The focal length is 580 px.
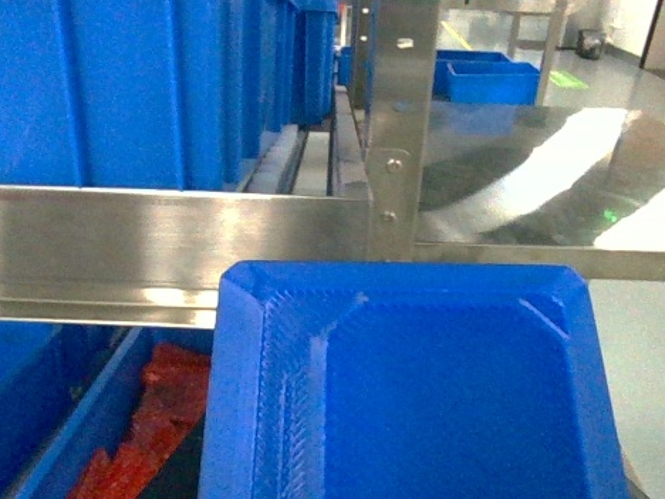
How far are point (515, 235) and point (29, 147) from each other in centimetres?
48.8

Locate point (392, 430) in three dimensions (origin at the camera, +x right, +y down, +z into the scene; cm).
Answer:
(0.6, 1.9, 6.1)

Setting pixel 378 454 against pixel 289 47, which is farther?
pixel 289 47

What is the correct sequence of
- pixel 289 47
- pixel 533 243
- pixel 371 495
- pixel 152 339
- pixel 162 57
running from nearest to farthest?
1. pixel 371 495
2. pixel 162 57
3. pixel 533 243
4. pixel 289 47
5. pixel 152 339

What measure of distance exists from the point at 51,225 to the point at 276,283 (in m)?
0.347

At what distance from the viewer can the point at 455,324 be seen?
2.52 inches

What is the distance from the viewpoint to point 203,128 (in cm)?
36.3

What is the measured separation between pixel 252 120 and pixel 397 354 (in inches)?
17.20

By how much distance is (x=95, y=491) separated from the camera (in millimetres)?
723

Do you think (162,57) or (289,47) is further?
(289,47)

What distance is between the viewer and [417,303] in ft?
0.210

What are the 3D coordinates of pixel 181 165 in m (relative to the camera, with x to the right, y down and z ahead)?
(-0.094, -0.052, 0.361)

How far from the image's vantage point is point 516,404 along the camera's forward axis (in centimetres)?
6.2

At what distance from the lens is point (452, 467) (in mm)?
61

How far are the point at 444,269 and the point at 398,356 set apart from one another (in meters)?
0.011

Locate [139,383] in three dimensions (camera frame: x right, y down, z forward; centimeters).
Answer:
(-32.7, 22.8, 96.8)

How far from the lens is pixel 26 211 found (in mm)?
361

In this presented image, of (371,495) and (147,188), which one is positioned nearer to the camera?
(371,495)

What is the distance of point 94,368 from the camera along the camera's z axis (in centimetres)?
110.9

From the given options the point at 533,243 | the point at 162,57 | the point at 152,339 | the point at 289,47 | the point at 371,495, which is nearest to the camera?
the point at 371,495

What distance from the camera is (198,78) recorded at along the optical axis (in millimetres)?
352

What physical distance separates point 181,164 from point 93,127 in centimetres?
5.8
